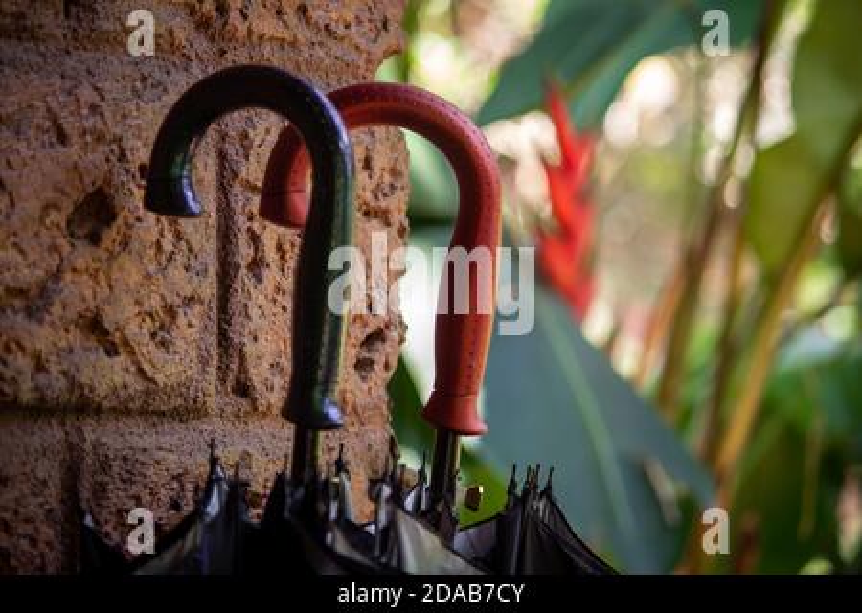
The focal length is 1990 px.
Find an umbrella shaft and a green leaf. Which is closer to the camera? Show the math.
Umbrella shaft: at (445, 466), depth: about 83.2 cm
Green leaf: at (589, 439), depth: about 154.4 cm
Comparison: 83.2 < 154.4
Closer: umbrella shaft
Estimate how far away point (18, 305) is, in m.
0.84
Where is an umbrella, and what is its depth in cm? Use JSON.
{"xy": [311, 315], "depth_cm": 75.1}
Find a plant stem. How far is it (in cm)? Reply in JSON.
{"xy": [765, 357], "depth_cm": 183.9}
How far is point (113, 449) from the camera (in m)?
0.88
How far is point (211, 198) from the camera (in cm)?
90.2
